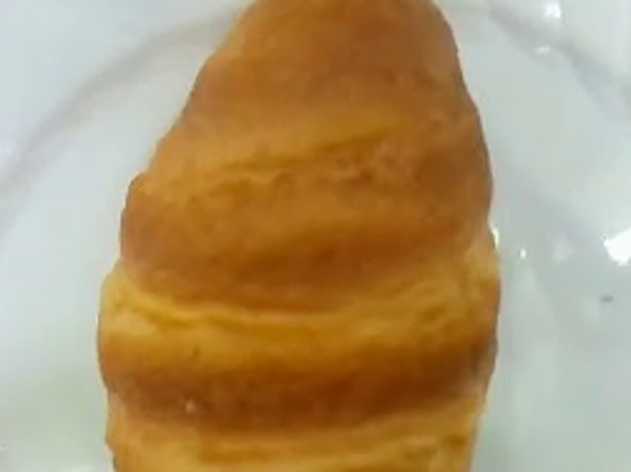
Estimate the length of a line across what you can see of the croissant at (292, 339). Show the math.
Actual size ≈ 5.3 cm
Edges: (105, 293), (488, 388)
Size in the image = √((488 − 105)² + (388 − 293)²) = 395 px
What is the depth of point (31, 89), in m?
0.13
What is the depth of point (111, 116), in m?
0.14
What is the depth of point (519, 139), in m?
0.14
